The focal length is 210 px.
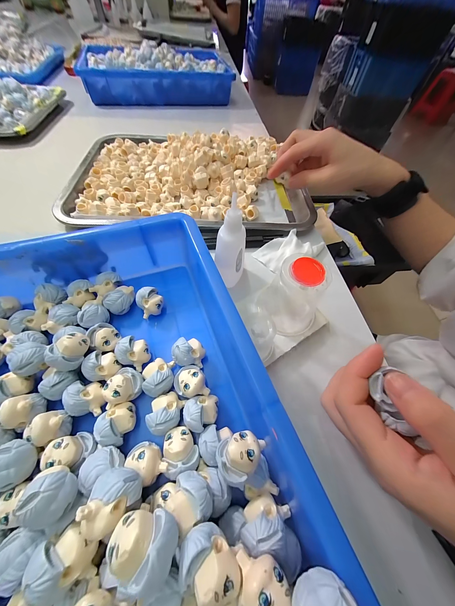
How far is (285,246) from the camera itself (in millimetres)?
264

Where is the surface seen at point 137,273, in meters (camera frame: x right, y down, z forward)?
(-0.100, -0.032, 0.229)

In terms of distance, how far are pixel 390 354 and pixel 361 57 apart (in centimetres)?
248.4

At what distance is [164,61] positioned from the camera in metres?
0.514

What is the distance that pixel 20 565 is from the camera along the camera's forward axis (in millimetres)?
102

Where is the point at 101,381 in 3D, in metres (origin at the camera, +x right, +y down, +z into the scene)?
(-0.100, 0.062, 0.163)

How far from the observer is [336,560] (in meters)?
0.087

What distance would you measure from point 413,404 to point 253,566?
10.7cm

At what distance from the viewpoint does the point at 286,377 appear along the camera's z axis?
0.607ft

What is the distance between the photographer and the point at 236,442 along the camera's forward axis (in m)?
0.120

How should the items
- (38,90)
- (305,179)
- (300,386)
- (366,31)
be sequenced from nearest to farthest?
1. (300,386)
2. (305,179)
3. (38,90)
4. (366,31)

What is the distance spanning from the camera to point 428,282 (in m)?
0.294

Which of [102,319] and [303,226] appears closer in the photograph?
[102,319]

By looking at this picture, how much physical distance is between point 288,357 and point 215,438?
0.312 feet

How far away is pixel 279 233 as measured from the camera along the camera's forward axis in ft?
0.911

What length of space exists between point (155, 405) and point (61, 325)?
11.0 cm

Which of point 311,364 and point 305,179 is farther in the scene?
point 305,179

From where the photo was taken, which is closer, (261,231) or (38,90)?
(261,231)

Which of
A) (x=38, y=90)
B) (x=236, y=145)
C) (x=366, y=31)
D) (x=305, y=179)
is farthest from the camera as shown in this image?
(x=366, y=31)

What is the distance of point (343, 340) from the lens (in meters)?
0.209

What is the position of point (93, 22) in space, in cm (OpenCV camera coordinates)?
(-64.5, -135.2, 99.4)

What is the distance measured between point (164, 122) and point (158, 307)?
53.6 cm

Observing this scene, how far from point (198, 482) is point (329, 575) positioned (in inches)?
2.56
